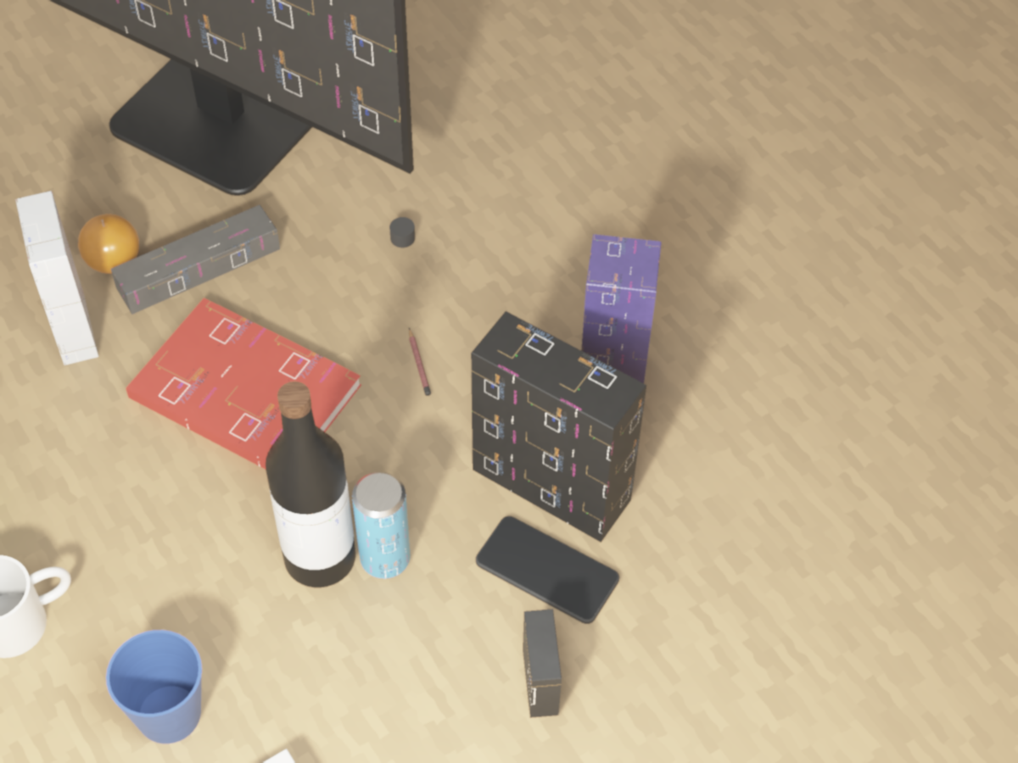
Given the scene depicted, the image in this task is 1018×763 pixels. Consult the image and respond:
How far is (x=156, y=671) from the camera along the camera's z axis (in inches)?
66.99

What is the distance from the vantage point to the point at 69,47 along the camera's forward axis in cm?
224.1

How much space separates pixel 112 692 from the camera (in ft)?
5.320

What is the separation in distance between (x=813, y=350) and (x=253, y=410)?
0.639 metres

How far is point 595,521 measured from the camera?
5.908ft

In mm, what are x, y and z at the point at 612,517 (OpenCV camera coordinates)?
(110, 144, 1820)

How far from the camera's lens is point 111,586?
179.3 cm

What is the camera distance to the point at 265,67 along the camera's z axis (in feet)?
6.572

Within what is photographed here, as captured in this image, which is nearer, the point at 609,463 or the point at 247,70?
the point at 609,463

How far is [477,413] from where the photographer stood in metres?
1.780

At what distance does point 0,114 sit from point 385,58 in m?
0.593

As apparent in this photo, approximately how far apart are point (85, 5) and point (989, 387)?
1176mm

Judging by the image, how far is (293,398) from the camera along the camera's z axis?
156.7cm

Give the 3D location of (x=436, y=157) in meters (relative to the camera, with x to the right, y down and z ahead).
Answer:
(-0.090, -0.278, 2.139)

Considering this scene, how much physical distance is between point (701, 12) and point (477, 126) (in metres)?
0.362

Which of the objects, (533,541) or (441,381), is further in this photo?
(441,381)

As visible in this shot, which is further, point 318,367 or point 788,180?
point 788,180
